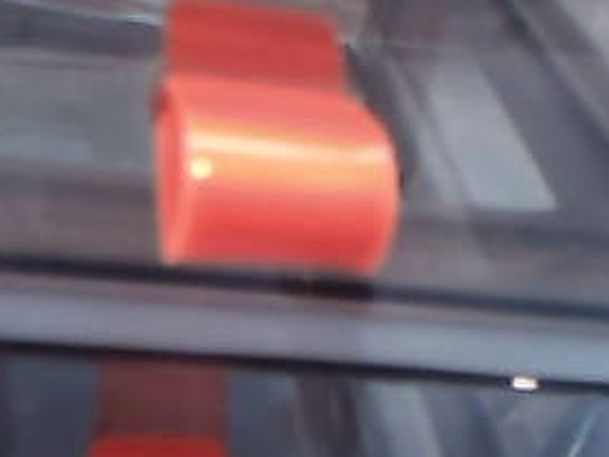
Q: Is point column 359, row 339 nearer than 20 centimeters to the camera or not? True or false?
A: True.
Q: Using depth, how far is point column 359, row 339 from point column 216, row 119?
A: 37 millimeters.
